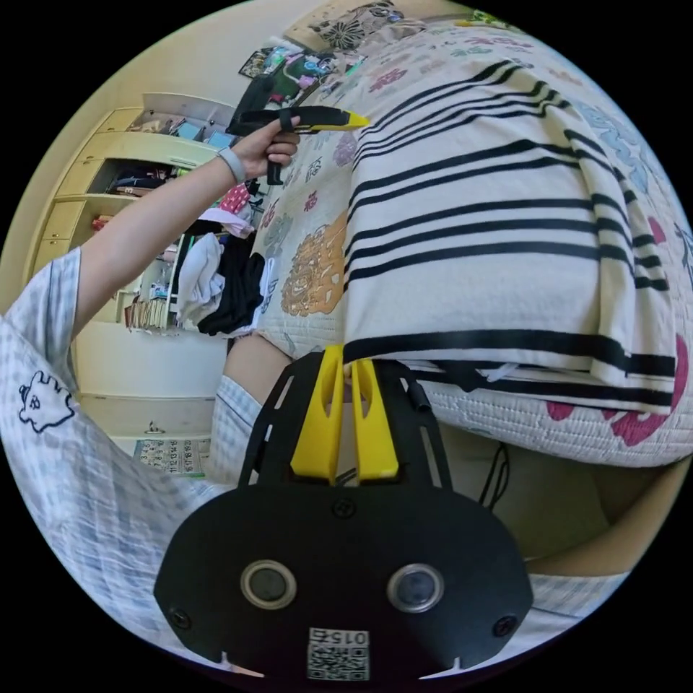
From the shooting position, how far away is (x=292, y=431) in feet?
0.232

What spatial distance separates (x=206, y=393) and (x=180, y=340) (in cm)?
79.5

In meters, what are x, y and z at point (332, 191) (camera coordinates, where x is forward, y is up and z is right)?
(0.298, 0.286, -0.020)

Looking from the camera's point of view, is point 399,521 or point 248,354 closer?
point 399,521

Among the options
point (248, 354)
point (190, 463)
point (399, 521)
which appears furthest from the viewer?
point (190, 463)

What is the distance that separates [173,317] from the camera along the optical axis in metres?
1.675

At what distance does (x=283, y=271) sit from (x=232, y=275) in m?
0.124

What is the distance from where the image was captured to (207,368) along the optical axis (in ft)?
7.391

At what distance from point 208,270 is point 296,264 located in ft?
0.672

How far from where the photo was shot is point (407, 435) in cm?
6.8

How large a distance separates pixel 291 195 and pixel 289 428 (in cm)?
58.5

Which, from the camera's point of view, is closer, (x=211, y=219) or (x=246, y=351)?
(x=246, y=351)

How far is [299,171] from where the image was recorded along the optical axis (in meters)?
0.416

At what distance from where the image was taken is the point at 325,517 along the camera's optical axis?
4.2 centimetres

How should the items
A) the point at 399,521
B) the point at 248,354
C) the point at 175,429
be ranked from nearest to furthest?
1. the point at 399,521
2. the point at 248,354
3. the point at 175,429

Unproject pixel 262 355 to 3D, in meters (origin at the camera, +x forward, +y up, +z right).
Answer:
(0.383, -0.007, -0.161)

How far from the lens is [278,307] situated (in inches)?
14.84

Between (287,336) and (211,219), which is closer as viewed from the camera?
(287,336)

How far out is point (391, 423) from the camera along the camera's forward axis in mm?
73

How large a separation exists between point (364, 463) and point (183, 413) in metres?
2.582

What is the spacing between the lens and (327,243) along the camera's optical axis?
0.972 feet

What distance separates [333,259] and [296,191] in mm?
319

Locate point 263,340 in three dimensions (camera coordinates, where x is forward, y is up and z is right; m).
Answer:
(0.412, 0.024, -0.170)
